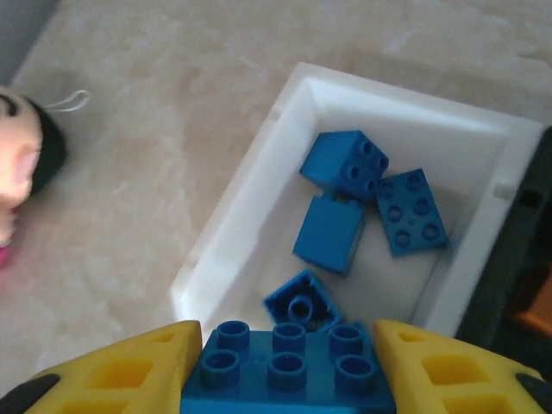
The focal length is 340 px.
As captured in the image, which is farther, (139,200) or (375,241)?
(139,200)

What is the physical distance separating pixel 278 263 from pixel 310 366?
15.9 cm

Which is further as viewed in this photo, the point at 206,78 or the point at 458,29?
the point at 206,78

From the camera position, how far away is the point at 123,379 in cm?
6.5

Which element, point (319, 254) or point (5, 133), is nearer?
point (319, 254)

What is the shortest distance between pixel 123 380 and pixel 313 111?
0.565 ft

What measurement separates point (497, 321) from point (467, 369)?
0.079 metres

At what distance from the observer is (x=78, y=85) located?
35.9 centimetres

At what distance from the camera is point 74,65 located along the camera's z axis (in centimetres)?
37.1

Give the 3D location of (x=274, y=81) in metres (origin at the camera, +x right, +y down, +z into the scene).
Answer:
(-0.001, -0.109, 0.285)

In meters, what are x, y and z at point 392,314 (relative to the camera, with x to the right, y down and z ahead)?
(0.071, 0.063, 0.207)

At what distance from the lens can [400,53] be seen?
10.19 inches

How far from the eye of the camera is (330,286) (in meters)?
0.222

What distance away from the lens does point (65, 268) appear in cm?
29.3

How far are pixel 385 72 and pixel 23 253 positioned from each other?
1.163ft

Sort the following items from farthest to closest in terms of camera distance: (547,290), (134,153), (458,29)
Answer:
(134,153) → (458,29) → (547,290)

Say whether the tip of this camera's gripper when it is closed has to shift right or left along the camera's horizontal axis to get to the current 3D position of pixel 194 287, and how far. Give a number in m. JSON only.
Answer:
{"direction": "left", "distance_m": 0.042}

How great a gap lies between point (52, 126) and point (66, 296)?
0.152 m

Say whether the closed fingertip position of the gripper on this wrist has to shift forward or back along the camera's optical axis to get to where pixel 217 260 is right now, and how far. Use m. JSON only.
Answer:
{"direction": "forward", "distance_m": 0.087}

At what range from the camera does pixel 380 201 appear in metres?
0.207

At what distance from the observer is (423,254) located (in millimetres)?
211

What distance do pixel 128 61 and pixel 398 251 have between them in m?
0.322

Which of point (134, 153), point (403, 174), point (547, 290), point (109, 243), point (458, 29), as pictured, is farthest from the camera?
point (134, 153)

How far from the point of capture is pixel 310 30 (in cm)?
28.9

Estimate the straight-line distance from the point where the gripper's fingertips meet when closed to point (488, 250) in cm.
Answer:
9.5

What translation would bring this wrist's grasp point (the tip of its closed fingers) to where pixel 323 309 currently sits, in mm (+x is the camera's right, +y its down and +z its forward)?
(26, 19, 93)

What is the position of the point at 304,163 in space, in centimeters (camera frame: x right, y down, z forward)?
(1.9, -3.1, 22.3)
